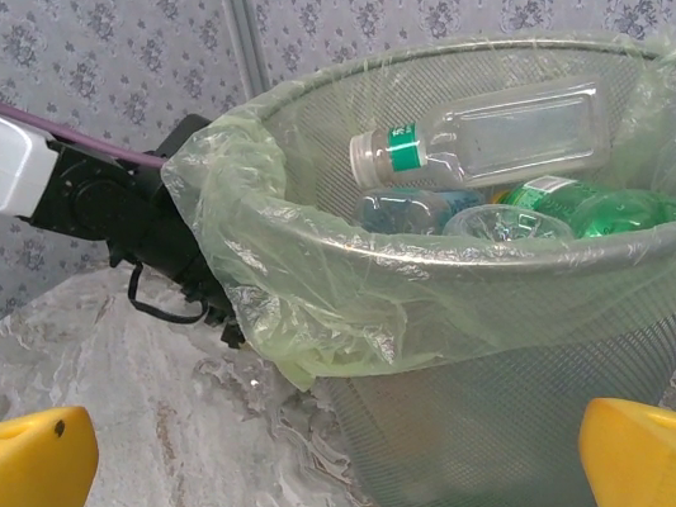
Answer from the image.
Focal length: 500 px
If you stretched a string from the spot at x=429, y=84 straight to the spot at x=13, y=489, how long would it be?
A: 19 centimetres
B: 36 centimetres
B
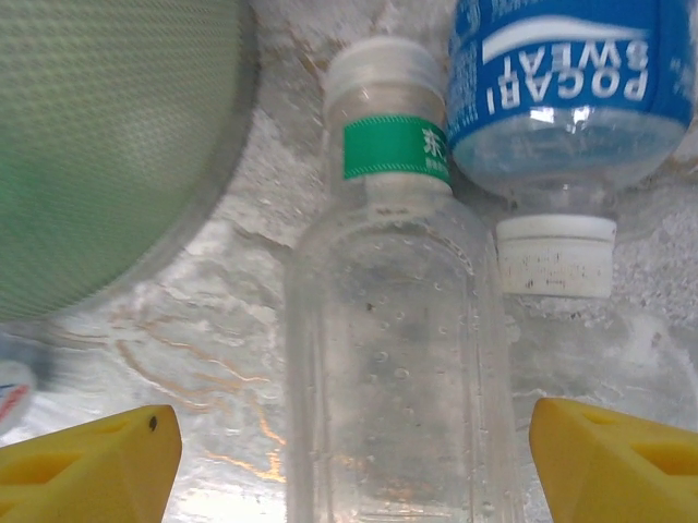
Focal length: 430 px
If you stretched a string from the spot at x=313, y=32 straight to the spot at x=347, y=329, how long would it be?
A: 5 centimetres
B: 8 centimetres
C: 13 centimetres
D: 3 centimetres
C
